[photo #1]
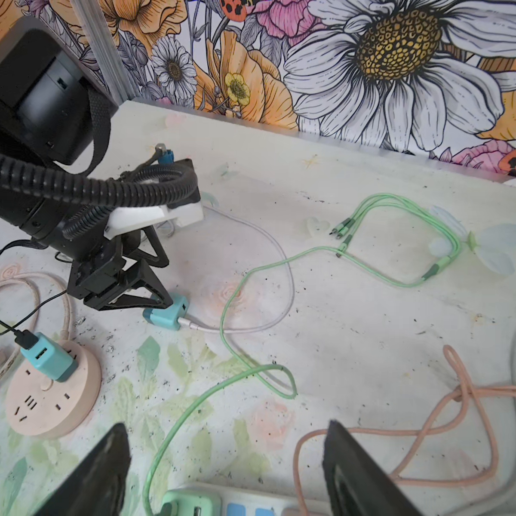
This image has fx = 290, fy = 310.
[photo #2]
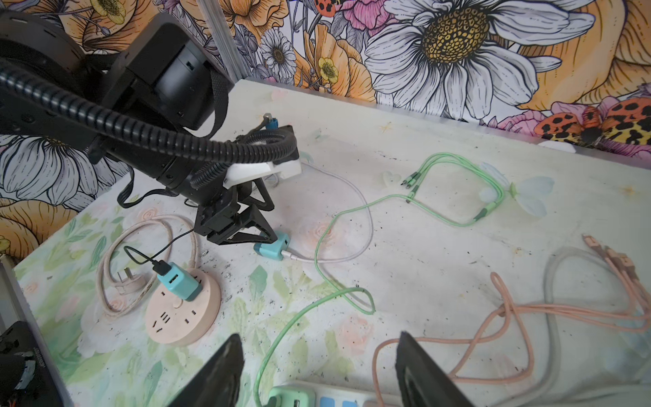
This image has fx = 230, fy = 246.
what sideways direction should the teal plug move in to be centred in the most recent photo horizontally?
Right.
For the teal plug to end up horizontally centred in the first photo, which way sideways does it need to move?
Right.
